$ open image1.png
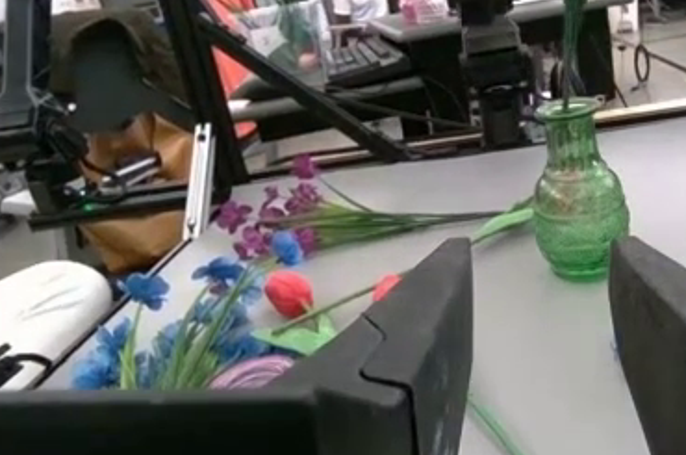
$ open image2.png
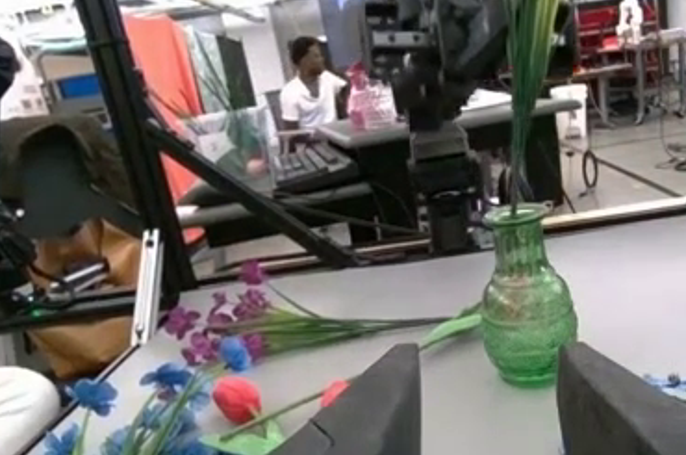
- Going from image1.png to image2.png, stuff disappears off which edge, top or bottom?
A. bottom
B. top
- A
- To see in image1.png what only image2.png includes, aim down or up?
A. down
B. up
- B
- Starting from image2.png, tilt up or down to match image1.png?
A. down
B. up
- A
